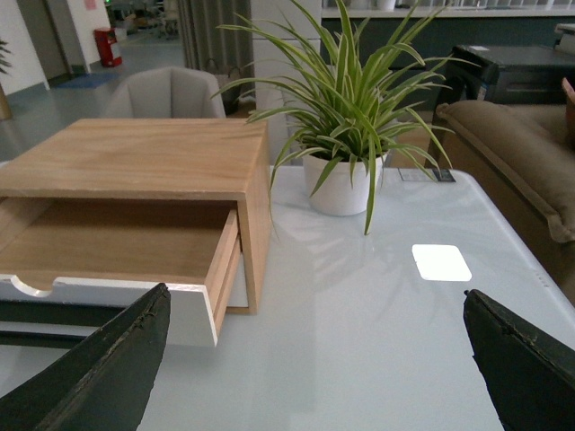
(1) Estimate the distance from the camera to the green striped plant at (x=345, y=117).
A) 65.2 cm
B) 131.7 cm
C) 266.0 cm
Solution: A) 65.2 cm
(2) What's the distance from my viewpoint to the spot at pixel (x=487, y=156)?
A) 537.0 cm
B) 136.1 cm
C) 270.4 cm
D) 68.5 cm
Solution: B) 136.1 cm
(3) Could you estimate how far the spot at pixel (x=177, y=178) is from the camera?
A) 75.0 cm
B) 44.7 cm
Solution: B) 44.7 cm
